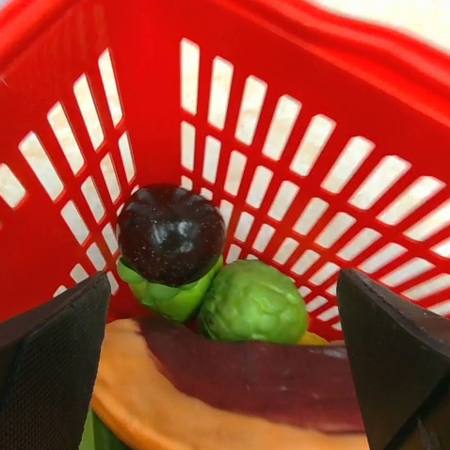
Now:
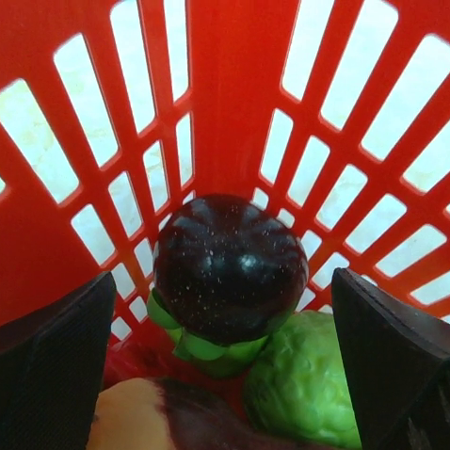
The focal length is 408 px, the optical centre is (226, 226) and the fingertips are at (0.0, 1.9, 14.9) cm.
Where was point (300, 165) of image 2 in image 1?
[206, 156]
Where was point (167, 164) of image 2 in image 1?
[116, 167]
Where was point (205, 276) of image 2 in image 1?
[154, 238]
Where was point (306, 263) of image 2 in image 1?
[225, 223]
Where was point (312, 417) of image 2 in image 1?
[245, 326]
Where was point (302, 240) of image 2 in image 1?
[220, 208]
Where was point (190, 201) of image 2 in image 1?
[136, 191]
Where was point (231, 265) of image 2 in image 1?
[170, 228]
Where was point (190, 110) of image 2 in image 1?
[126, 130]
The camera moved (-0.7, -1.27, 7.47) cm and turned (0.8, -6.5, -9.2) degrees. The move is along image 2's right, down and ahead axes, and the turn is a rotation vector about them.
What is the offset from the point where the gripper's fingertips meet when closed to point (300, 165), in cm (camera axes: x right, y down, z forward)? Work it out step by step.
Same point in image 1: (206, 156)
Lens distortion: small
Corrected for the turn = (206, 156) rotated by (-0.8, 6.5, 9.2) degrees = (263, 163)
Shift in x = 263 − 300 = -37 px
Pixels from centre = 263 − 226 = 37 px
Depth = (focal length × move right − pixels from centre × move ahead) / shift = (408 × (-0.7) − 37 × 7.47) / (-37) = (-285.6 − 276.39) / (-37) = -561.99 / (-37) = 15.2 cm
Right of the camera = (x − centre x) × depth / focal length = (300 − 226) × 15.2 / 408 = 2.8 cm
Down from the camera = (y − centre y) × depth / focal length = (165 − 226) × 15.2 / 408 = -2.3 cm
Offset = (right, down, depth) − fingertips = (2.8, -2.3, 15.2) − (0.0, 1.9, 14.9) = (2.8, -4.2, 0.3) cm
Between the fingers? no
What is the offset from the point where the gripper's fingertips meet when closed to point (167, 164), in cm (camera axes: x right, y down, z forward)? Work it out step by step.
Same point in image 1: (116, 167)
Lens distortion: small
Corrected for the turn = (116, 167) rotated by (-0.8, 6.5, 9.2) degrees = (174, 161)
Shift in x = 174 − 167 = 7 px, too small to triangulate
Estimated depth ≈ 14.4 cm
Right of the camera = (x − centre x) × depth / focal length = (167 − 226) × 14.4 / 408 = -2.1 cm
Down from the camera = (y − centre y) × depth / focal length = (164 − 226) × 14.4 / 408 = -2.2 cm
Offset = (right, down, depth) − fingertips = (-2.1, -2.2, 14.4) − (0.0, 1.9, 14.9) = (-2.1, -4.1, -0.5) cm
Between the fingers? no
